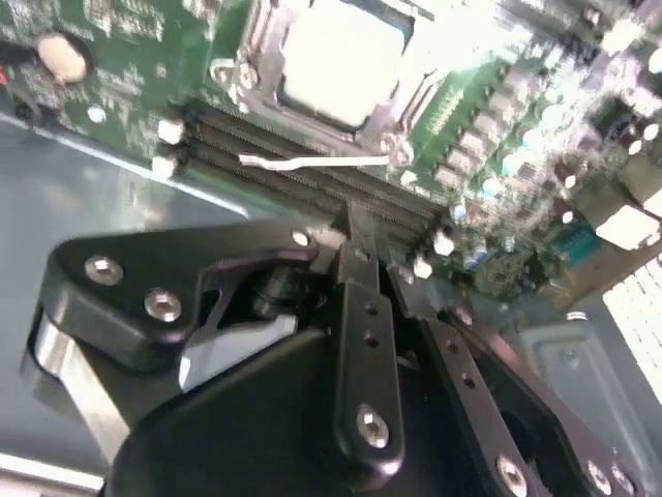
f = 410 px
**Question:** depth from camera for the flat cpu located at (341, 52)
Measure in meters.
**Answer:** about 0.169 meters

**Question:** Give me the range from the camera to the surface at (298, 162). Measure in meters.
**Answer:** about 0.211 meters

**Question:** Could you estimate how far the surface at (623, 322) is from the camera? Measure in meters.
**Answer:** about 0.190 meters

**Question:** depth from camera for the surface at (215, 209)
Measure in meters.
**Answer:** about 0.220 meters

